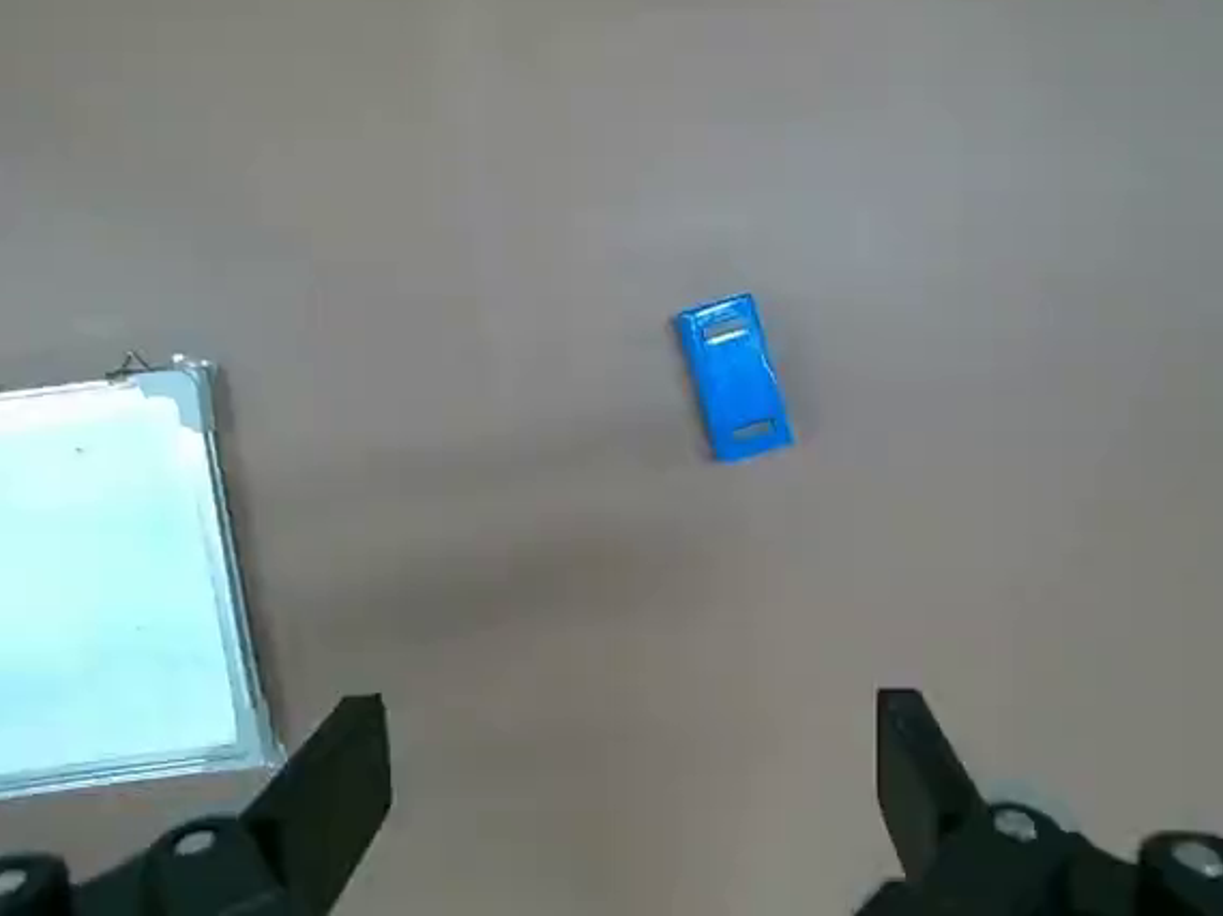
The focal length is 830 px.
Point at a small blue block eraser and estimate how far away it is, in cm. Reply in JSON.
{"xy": [721, 331], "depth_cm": 56.1}
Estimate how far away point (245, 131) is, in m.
0.575
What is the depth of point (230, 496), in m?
0.599
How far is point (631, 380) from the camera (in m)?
0.594
